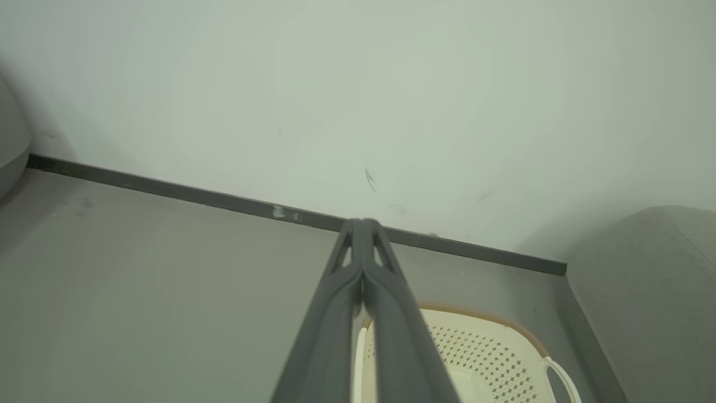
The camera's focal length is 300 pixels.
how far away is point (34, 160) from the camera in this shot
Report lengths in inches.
about 26 in
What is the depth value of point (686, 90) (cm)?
about 45 cm
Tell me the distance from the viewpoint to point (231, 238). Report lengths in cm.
about 65 cm
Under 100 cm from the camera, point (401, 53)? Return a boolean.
true
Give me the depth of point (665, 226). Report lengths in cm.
about 46 cm
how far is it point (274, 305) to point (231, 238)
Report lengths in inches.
about 7 in
